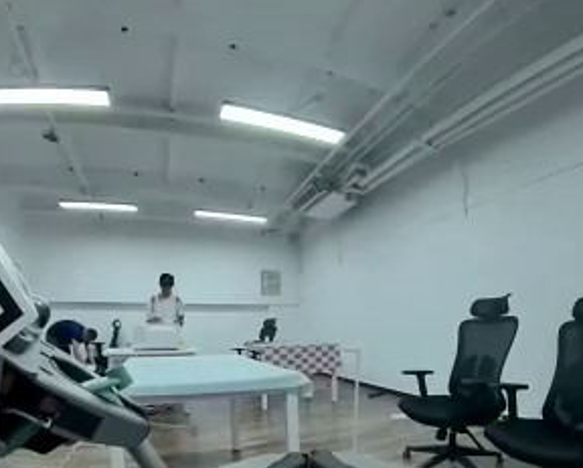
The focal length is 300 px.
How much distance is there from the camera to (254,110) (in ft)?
8.92

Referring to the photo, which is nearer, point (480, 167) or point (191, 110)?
point (480, 167)

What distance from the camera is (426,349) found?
10.324ft

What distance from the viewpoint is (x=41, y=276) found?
4780mm

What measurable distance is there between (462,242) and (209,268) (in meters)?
4.57

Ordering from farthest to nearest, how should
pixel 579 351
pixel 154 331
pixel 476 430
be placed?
1. pixel 154 331
2. pixel 476 430
3. pixel 579 351

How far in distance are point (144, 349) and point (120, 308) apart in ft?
10.51

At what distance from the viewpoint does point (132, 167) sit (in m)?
4.71

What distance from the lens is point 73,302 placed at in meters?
4.92

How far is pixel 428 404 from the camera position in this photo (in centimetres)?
160.2

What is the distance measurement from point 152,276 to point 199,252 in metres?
1.00

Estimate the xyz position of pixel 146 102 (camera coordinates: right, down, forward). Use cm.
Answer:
(-173.3, -163.9, 355.5)

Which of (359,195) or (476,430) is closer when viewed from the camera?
(476,430)

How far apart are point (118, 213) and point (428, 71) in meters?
5.37

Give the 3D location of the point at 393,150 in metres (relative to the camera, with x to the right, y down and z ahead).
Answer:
(1.284, -1.093, 3.849)

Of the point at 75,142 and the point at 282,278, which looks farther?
the point at 282,278

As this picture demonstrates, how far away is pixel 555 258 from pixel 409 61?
2.46 metres

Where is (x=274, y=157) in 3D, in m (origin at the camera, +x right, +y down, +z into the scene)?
(-0.259, -1.152, 4.641)

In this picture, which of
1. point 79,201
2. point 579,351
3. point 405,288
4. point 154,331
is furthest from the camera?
point 79,201

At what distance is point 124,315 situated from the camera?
5.23 m

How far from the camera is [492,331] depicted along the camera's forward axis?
1.69 meters

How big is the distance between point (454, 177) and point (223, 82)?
2762mm

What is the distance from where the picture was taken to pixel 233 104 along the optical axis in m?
2.67
